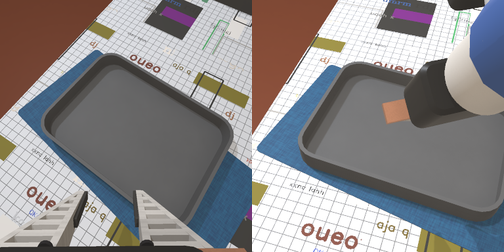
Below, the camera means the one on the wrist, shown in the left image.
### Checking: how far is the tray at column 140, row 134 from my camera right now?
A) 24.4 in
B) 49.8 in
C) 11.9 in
C

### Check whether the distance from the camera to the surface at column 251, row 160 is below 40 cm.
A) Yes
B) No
A

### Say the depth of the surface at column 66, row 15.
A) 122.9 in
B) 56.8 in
B

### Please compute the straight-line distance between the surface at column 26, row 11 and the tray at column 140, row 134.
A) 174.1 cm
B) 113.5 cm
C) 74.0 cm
A

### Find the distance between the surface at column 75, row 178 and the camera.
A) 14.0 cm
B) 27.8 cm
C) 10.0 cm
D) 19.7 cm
B

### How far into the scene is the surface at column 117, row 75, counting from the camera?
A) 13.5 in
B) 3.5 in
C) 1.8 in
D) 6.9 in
A

